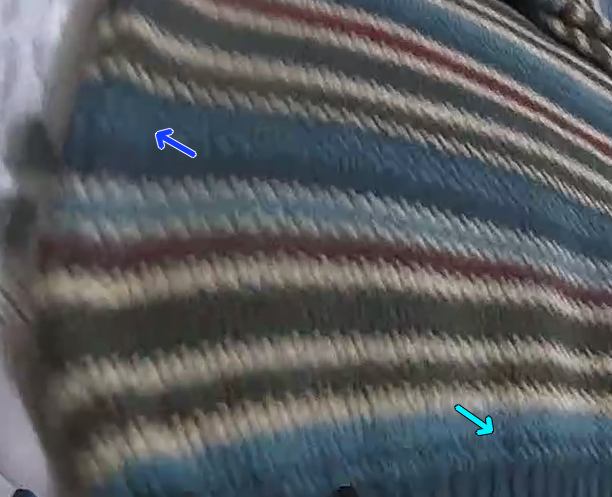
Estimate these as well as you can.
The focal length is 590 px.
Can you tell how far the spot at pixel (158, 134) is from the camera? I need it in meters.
Approximately 0.174 metres.
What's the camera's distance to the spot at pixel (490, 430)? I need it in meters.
Approximately 0.182 metres.
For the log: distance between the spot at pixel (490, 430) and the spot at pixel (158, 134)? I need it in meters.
Approximately 0.143 metres.
